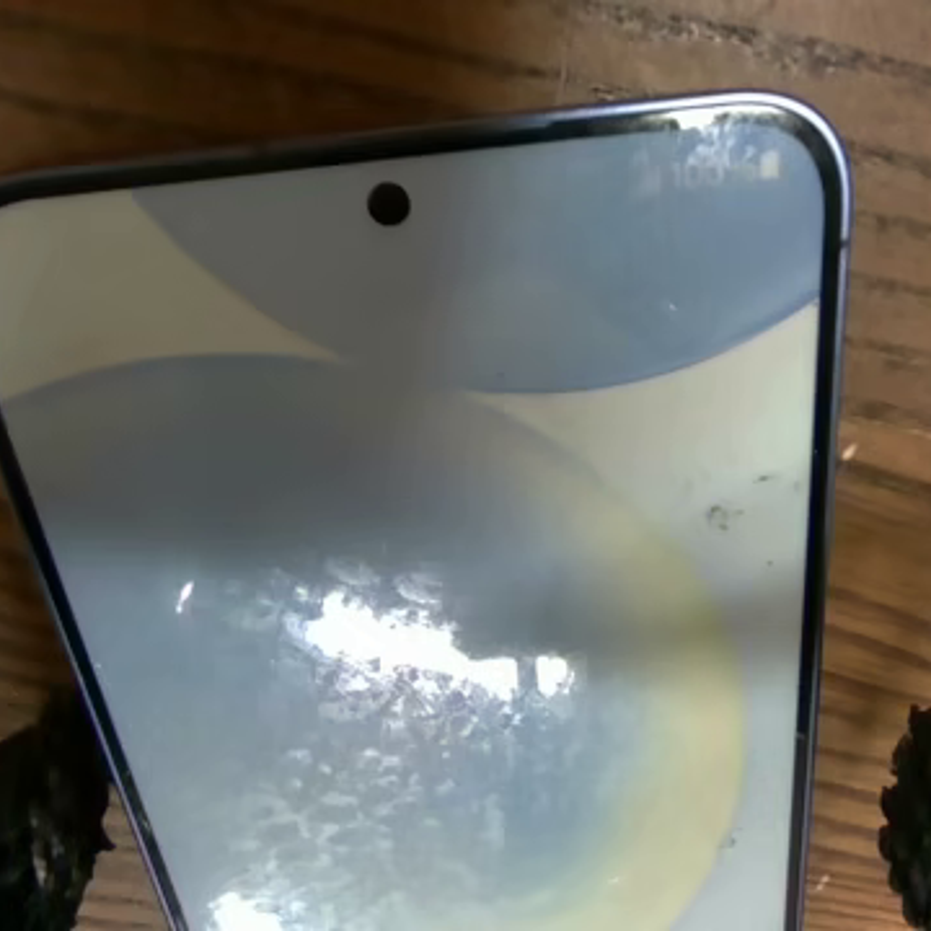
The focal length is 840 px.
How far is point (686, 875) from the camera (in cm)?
10.3
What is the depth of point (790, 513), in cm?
8.5
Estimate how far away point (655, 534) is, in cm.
8.4
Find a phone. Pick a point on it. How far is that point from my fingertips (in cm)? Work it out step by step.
Where the fingertips would meet: pixel (497, 764), depth ~ 9.5 cm
Phone: pixel (404, 376), depth ~ 7.6 cm
Ahead = object depth - fingertip depth = 7.6 - 9.5 = -1.9 cm
Right of the fingertips ~ -0.8 cm
Down from the fingertips ~ -4.2 cm
Distance = sqrt(ahead**2 + right**2 + down**2) = sqrt((-1.9)**2 + (-0.8)**2 + (-4.2)**2) = 4.7 cm
